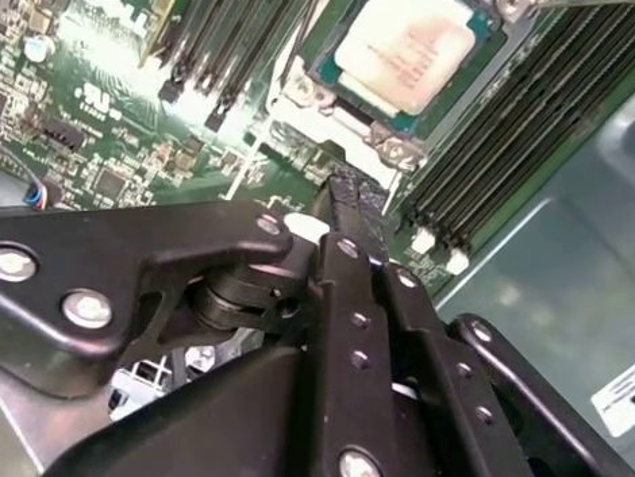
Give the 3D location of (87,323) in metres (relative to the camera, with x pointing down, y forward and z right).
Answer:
(0.011, 0.066, -0.029)

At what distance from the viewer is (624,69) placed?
217 millimetres

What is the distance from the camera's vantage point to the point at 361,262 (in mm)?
117

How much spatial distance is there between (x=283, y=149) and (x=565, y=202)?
12.2 centimetres

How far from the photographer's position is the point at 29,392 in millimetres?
66

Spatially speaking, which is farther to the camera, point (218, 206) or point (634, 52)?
point (634, 52)

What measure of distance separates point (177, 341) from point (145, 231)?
0.025 m

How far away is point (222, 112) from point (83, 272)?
16.1 cm

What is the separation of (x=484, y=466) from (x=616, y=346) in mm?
124

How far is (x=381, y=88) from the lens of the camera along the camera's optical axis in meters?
0.214

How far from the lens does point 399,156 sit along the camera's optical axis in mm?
232

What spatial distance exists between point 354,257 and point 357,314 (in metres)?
0.025

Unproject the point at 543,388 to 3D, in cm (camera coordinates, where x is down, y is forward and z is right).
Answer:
(3.1, 11.0, 4.6)

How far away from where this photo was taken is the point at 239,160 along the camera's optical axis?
23.8cm

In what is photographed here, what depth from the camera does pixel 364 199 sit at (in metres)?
0.162

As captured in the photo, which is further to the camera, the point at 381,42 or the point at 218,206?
the point at 381,42

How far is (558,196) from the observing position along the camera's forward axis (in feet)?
0.770

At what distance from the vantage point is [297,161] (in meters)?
0.238

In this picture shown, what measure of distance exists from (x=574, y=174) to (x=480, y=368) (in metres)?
0.164

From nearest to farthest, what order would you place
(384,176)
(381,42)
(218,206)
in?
1. (218,206)
2. (381,42)
3. (384,176)

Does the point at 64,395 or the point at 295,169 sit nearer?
the point at 64,395

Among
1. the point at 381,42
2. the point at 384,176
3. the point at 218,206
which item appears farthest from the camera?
the point at 384,176

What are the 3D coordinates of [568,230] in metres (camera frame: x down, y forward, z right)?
(-0.003, 0.219, 0.101)
